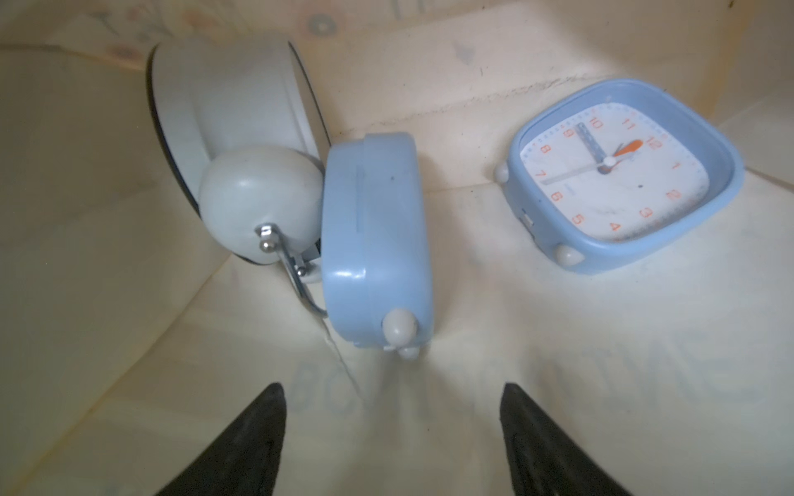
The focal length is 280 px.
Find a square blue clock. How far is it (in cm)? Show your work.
Pixel: (623, 176)
Opposite edges: (570, 96), (665, 244)
Apparent size = sqrt((665 - 570)**2 + (244 - 96)**2) = 176 px
Real size ~ 9.0 cm
Depth = focal length * real size / apparent size = 280 * 9.0 / 176 = 14.3 cm
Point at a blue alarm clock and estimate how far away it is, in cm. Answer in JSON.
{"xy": [377, 240], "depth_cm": 10.8}
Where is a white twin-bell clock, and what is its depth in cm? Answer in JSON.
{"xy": [232, 141], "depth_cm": 12.3}
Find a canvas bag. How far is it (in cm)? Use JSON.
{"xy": [536, 327], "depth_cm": 15.7}
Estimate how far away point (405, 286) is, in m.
0.106
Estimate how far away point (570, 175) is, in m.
0.156
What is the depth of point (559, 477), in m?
0.064
